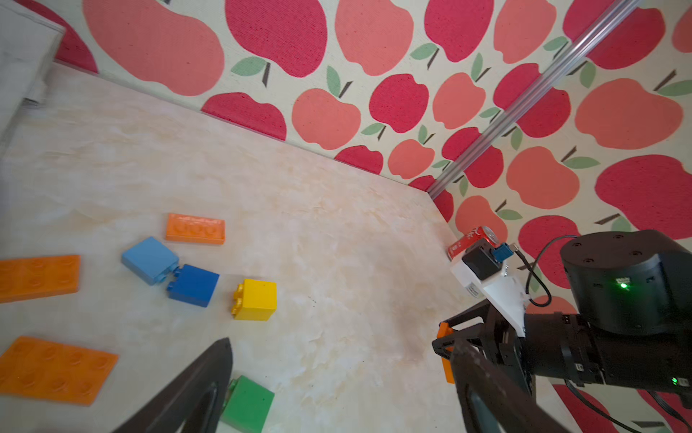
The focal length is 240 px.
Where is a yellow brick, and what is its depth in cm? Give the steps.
Position in the image: (256, 293)
Edge pixels: (234, 298), (276, 304)
Apparent size = √((276 - 234)² + (304 - 298)²) = 42 px
Real size ≈ 4.7 cm
Depth = focal length × real size / apparent size = 240 × 4.7 / 42 = 26.9 cm
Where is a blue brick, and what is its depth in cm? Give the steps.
Position in the image: (147, 259)
Edge pixels: (133, 246), (167, 273)
Apparent size = √((167 - 133)² + (273 - 246)²) = 43 px
Real size ≈ 4.3 cm
Depth = focal length × real size / apparent size = 240 × 4.3 / 43 = 24.0 cm
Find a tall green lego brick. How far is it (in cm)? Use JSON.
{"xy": [248, 405], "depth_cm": 22.5}
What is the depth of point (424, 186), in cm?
94.6
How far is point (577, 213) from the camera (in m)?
0.62
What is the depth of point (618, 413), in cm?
51.9
